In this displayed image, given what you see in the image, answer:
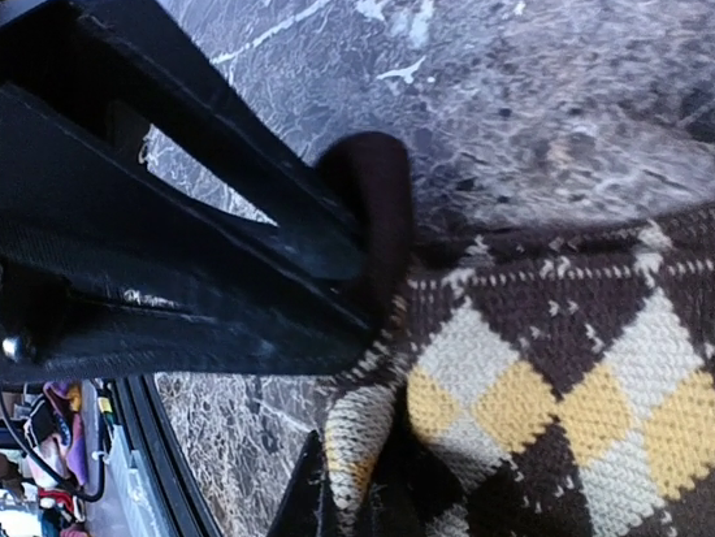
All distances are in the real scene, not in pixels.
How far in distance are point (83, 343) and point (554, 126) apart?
0.329ft

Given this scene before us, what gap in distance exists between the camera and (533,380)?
2.70 inches

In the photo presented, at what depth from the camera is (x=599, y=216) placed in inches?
2.71

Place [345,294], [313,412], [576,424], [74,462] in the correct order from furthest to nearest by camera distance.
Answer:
[74,462] > [313,412] > [345,294] > [576,424]

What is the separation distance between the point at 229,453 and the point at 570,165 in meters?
0.150

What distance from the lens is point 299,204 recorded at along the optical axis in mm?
77

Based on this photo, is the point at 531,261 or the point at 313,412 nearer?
the point at 531,261

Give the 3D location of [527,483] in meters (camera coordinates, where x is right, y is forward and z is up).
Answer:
(0.029, 0.067, -0.037)

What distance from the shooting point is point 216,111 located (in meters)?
0.066

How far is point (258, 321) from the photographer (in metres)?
0.073

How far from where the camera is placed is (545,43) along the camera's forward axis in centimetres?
8.0

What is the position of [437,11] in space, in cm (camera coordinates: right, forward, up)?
(2.2, 10.5, 6.9)

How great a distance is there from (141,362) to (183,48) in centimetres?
5.9

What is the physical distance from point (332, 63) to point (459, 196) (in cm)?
7.8

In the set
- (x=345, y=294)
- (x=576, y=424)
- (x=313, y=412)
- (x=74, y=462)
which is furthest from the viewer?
(x=74, y=462)

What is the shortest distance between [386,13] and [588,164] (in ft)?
0.277

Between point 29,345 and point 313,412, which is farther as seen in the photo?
point 313,412

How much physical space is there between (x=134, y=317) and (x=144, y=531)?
0.778 feet

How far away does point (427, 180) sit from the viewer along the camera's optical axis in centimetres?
10.1

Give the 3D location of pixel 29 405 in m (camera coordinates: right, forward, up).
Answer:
(-0.464, 0.492, -0.196)

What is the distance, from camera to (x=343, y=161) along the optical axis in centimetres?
8.9

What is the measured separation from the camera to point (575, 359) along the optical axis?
0.065m
